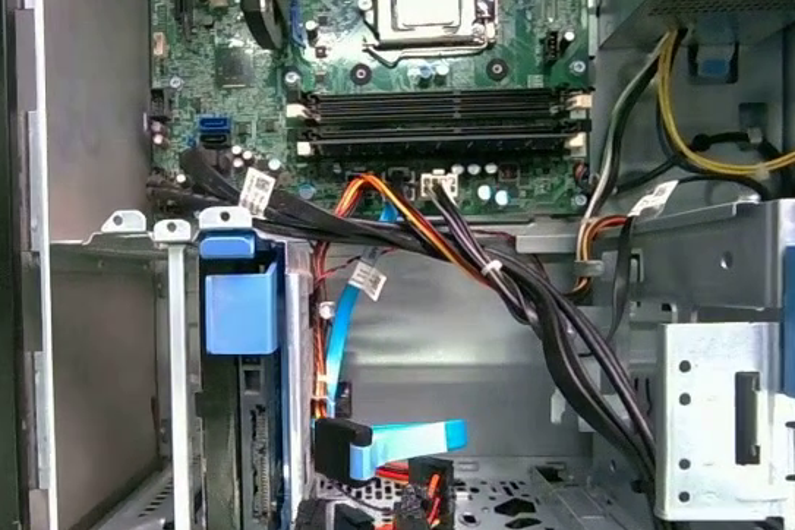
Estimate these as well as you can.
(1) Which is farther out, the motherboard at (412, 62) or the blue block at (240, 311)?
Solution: The motherboard.
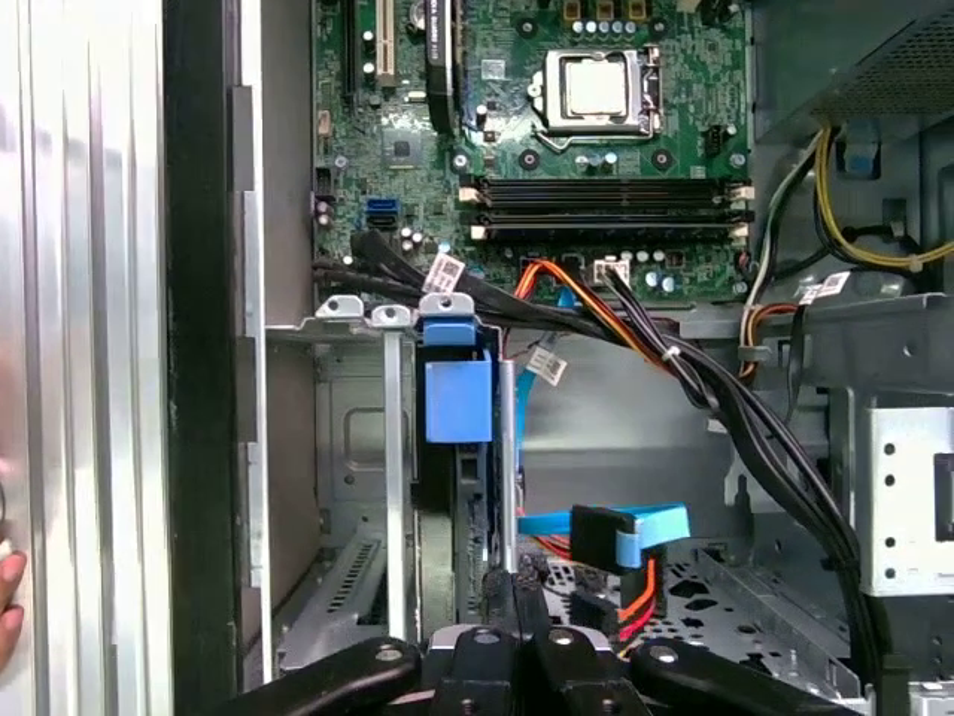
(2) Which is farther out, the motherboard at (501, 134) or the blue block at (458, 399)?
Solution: The motherboard.
